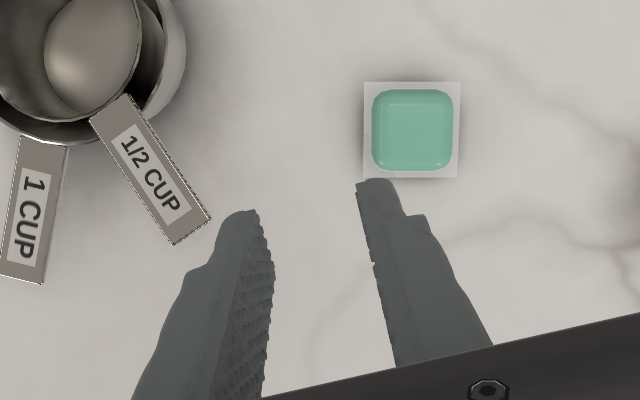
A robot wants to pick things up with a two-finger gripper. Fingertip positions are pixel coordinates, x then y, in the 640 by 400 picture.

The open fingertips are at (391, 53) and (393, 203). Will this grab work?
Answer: Yes

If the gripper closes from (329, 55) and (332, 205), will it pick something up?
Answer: No

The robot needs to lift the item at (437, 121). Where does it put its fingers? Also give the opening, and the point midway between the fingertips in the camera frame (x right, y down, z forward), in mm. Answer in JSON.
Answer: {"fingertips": [[339, 130], [480, 129]], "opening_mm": 67, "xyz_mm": [42, -33, 272]}

